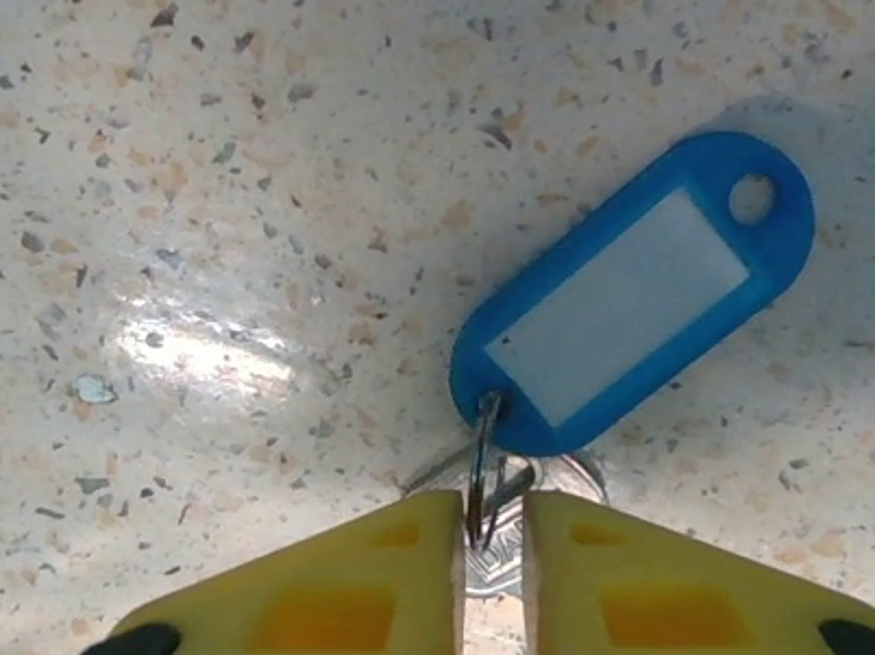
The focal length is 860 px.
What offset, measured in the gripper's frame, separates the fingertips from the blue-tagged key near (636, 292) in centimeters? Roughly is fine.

Right: 2 cm; up: 2 cm; forward: 2 cm

